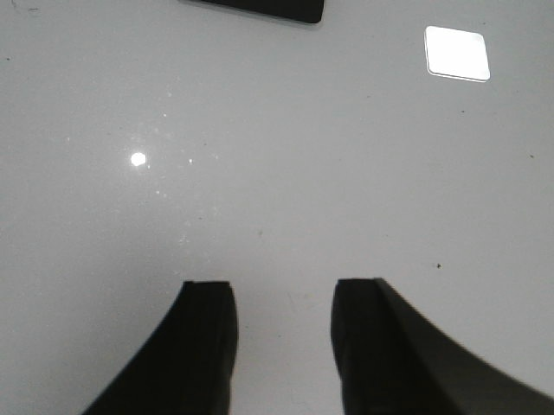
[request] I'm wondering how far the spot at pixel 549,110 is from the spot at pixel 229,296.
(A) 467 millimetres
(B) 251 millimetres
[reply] (A)
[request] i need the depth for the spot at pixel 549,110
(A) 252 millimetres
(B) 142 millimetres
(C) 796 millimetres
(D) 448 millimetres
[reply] (D)
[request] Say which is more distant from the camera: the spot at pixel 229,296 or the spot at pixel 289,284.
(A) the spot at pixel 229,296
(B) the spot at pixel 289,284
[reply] (B)
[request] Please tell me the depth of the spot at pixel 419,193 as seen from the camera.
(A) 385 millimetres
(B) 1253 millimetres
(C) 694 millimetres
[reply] (A)
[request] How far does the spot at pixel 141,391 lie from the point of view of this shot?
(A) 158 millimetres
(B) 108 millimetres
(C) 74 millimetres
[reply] (C)
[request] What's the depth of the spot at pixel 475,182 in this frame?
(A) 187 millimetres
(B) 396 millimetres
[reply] (B)
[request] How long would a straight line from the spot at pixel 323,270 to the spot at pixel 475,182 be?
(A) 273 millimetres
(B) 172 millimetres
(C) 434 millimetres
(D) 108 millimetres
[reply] (B)
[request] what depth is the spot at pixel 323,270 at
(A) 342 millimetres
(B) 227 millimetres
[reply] (A)
